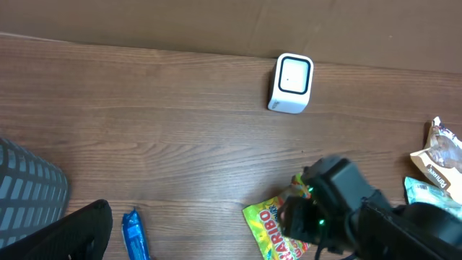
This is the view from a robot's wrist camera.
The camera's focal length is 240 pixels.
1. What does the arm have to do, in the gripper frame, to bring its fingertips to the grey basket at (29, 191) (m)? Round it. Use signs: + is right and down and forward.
[-0.28, 0.15, 0.18]
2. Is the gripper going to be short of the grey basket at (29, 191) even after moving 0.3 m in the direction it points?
no
